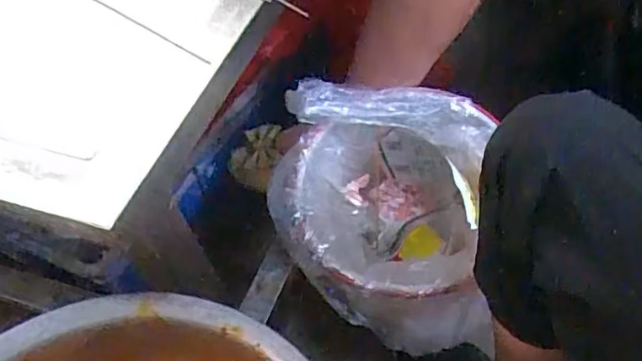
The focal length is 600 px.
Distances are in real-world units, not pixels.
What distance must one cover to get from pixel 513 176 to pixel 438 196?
359 mm

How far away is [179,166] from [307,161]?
19.8 cm

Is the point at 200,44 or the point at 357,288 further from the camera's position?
the point at 357,288

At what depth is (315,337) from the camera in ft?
2.441

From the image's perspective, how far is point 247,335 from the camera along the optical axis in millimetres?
449

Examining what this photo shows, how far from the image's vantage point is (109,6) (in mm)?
450

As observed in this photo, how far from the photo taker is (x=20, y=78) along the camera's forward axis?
0.418m

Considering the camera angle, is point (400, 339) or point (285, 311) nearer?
point (400, 339)

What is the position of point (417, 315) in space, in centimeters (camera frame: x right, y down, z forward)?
(10.0, 14.0, 60.7)

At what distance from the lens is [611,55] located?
0.630 m

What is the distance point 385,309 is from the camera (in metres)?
0.597

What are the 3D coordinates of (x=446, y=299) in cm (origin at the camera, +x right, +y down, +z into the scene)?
(12.5, 11.8, 58.1)

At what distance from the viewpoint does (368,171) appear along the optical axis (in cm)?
76.2

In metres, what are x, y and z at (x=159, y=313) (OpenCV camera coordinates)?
(-0.121, 0.101, 0.467)

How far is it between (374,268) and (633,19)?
36.2 centimetres

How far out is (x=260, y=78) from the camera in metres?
0.759

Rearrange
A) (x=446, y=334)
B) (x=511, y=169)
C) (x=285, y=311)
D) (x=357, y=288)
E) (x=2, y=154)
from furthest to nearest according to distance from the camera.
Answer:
1. (x=285, y=311)
2. (x=446, y=334)
3. (x=357, y=288)
4. (x=511, y=169)
5. (x=2, y=154)

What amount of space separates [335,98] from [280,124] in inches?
6.85

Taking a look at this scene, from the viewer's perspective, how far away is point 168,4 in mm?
442

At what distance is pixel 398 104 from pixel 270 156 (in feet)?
0.662

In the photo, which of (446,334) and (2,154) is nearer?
(2,154)

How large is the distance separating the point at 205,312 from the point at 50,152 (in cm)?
16.1

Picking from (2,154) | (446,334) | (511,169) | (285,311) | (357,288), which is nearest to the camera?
(2,154)
